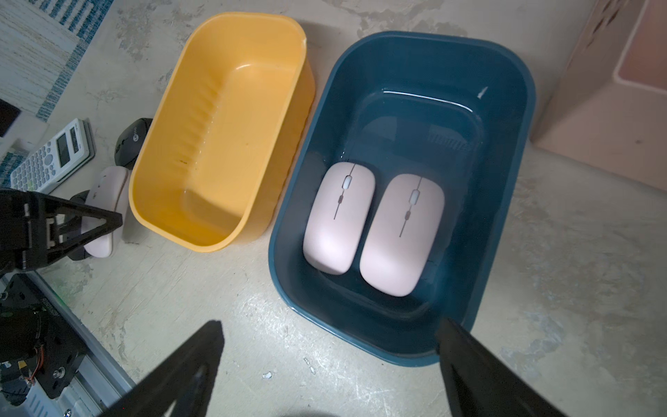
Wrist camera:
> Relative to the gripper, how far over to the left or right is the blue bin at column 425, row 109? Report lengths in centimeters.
10.2 right
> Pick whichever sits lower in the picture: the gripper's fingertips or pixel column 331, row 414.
pixel column 331, row 414
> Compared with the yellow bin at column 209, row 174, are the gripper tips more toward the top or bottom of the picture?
bottom
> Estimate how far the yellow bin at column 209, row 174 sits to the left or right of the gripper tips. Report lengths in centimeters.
16.4 left
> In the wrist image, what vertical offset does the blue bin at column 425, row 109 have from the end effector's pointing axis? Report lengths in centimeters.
6.3 up
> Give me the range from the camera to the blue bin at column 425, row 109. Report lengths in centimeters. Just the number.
25.5
